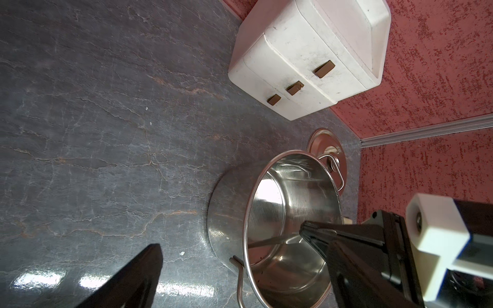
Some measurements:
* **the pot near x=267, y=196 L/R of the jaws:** Right.
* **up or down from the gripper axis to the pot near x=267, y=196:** Down.
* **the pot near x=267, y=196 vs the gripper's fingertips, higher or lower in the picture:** Higher.
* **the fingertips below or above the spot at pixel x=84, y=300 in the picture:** Above.
